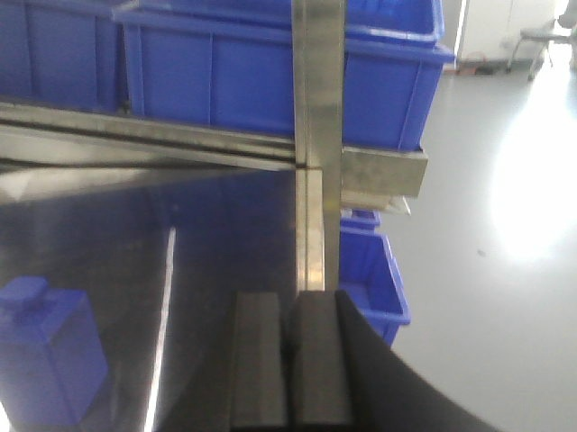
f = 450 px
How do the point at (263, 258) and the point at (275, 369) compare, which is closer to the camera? the point at (275, 369)
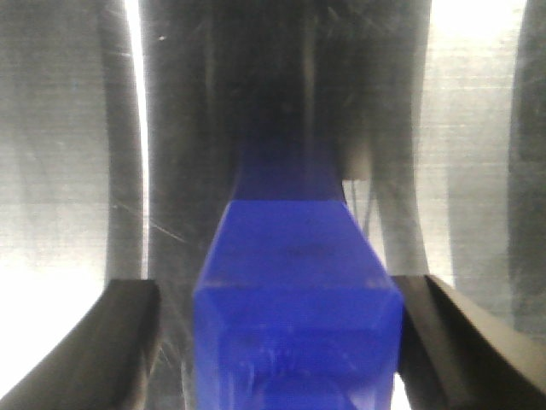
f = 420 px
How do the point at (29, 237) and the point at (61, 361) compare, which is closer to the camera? the point at (61, 361)
